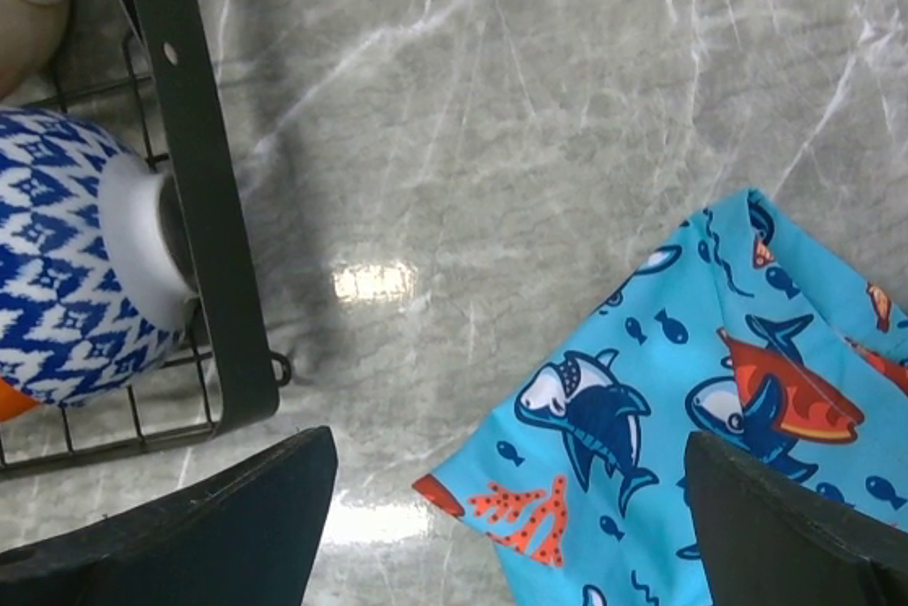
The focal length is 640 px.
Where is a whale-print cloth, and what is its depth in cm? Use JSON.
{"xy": [746, 336], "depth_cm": 26.1}
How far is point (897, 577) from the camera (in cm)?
6.6
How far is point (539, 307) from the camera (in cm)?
30.4
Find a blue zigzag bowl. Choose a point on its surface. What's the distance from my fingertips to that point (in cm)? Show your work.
Where the fingertips would meet: pixel (505, 445), depth ≈ 14.9 cm
Blue zigzag bowl: pixel (95, 295), depth ≈ 21.7 cm
Ahead = object depth - fingertip depth = 21.7 - 14.9 = 6.8 cm
Right of the fingertips ≈ -14.3 cm
Down from the fingertips ≈ -4.3 cm
Distance = sqrt(ahead^2 + right^2 + down^2) = sqrt(6.8^2 + (-14.3)^2 + (-4.3)^2) = 16.4 cm
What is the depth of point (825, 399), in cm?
25.6
